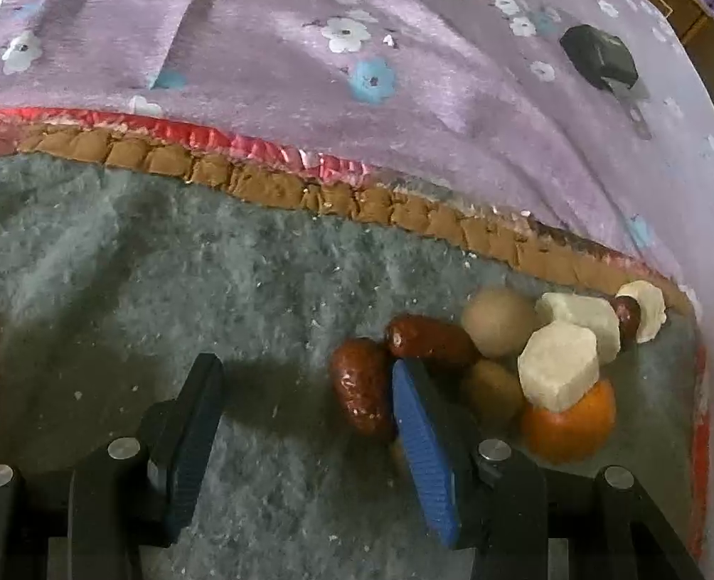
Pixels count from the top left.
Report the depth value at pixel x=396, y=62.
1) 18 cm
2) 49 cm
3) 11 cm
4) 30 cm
1) 18 cm
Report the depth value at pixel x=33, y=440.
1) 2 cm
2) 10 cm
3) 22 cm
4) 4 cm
2) 10 cm
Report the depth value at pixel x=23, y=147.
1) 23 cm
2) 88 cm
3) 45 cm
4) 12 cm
4) 12 cm
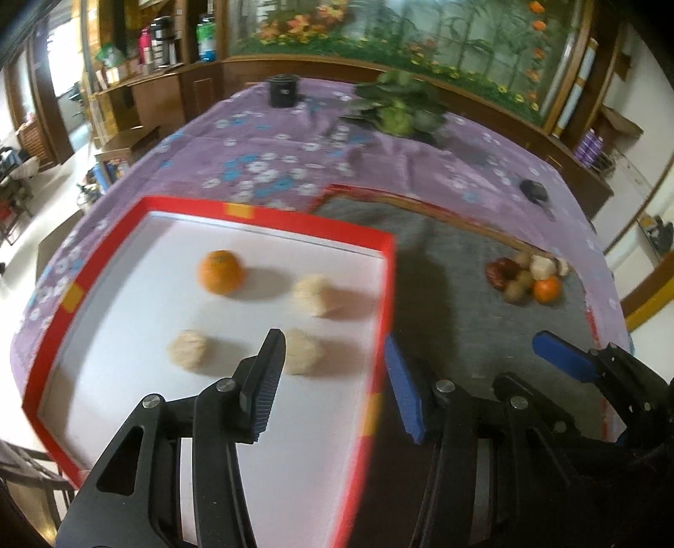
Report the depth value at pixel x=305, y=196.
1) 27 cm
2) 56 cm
1) 27 cm
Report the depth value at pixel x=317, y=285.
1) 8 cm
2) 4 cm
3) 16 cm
3) 16 cm
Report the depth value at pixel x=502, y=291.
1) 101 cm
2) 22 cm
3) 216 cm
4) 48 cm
2) 22 cm
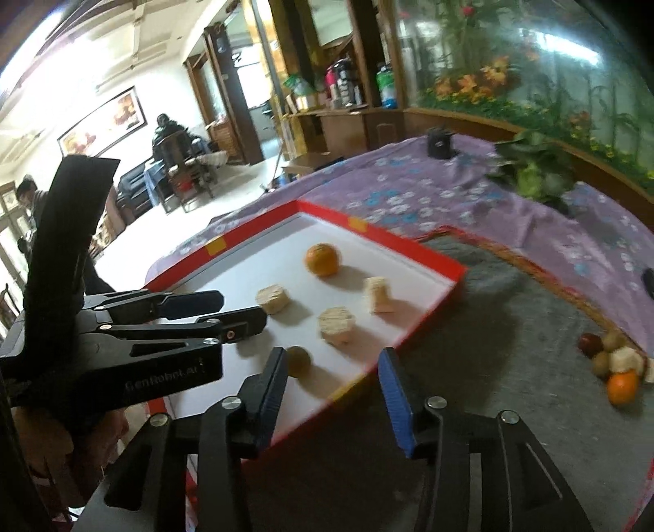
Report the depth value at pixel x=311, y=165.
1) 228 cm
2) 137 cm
2) 137 cm
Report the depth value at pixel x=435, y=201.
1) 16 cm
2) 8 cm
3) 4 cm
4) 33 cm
4) 33 cm
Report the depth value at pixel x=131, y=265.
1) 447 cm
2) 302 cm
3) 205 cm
3) 205 cm
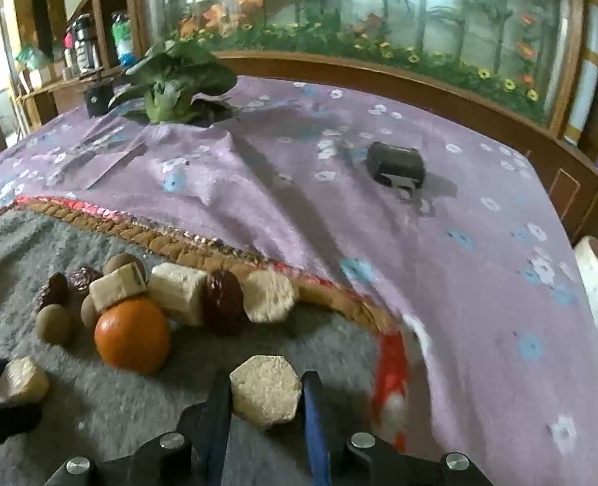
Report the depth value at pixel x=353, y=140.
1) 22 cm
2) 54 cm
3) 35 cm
3) 35 cm
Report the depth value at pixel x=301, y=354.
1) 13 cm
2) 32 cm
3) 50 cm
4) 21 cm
1) 13 cm
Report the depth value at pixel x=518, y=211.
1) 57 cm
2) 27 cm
2) 27 cm
